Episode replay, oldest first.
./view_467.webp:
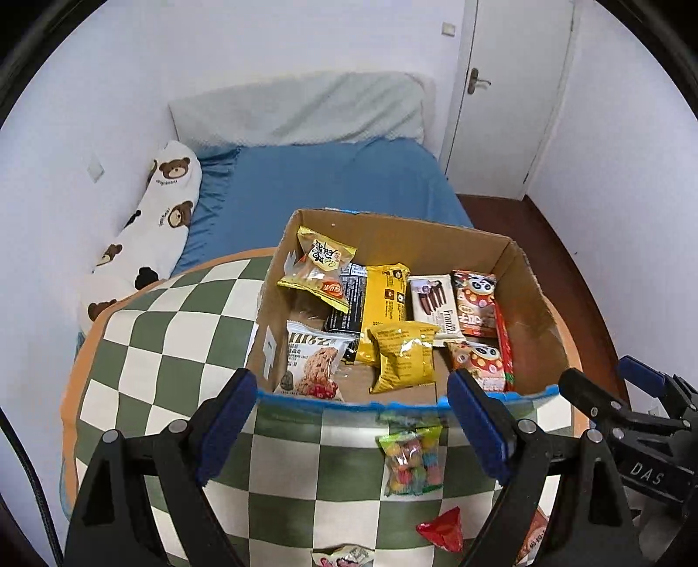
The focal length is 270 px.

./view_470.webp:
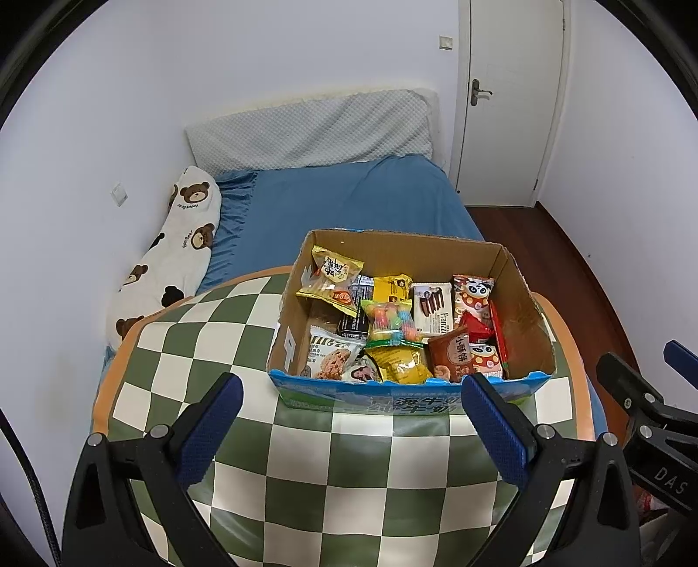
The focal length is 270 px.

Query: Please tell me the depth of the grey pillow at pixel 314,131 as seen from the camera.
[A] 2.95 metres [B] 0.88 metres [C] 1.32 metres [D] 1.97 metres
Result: [C] 1.32 metres
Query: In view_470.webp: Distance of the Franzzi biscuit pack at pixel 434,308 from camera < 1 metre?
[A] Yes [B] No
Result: [A] Yes
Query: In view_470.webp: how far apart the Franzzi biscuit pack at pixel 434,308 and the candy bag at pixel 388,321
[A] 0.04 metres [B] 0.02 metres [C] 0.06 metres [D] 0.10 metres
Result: [D] 0.10 metres
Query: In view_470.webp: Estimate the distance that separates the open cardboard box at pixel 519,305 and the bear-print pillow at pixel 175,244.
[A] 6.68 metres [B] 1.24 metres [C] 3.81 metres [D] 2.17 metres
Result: [B] 1.24 metres
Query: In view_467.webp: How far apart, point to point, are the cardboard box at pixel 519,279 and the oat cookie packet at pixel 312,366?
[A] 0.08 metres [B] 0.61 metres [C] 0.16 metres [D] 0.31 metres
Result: [D] 0.31 metres
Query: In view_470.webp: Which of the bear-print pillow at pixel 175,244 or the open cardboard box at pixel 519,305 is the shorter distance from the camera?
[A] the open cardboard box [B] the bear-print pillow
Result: [A] the open cardboard box
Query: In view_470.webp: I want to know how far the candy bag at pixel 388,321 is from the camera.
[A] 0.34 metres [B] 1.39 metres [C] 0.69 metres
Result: [A] 0.34 metres
